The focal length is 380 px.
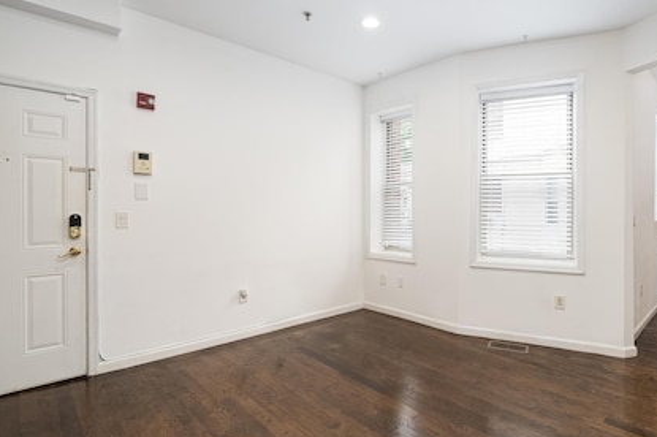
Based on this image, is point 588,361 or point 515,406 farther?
point 588,361

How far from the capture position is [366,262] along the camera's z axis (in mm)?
4898

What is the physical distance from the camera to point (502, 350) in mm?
3287

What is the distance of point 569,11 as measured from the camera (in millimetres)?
2769

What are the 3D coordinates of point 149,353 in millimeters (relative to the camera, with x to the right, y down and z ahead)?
(-1433, 1115, 3404)

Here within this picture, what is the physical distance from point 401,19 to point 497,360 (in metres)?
3.02

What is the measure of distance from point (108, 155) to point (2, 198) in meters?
0.69

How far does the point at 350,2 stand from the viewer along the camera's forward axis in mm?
2925

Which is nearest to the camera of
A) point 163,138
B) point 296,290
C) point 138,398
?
point 138,398

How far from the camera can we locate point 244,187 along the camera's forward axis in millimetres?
3903

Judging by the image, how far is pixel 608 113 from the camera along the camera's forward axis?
3049 millimetres

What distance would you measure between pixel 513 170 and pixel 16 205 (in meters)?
4.11

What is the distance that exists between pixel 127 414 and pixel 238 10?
3017mm

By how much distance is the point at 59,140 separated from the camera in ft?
10.1

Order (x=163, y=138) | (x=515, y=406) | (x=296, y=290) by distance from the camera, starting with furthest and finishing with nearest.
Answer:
1. (x=296, y=290)
2. (x=163, y=138)
3. (x=515, y=406)

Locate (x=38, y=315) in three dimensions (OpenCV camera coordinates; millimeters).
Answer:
(-2025, 689, 3042)

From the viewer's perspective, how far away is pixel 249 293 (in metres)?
3.95

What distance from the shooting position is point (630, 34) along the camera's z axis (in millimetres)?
2901

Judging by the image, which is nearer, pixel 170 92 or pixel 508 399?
pixel 508 399

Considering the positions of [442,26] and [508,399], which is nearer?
[508,399]

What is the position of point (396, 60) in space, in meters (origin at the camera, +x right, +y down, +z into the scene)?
(0.78, -1.73, 4.03)

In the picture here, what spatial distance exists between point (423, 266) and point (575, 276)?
1.52 m

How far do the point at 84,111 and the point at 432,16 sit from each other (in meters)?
2.85
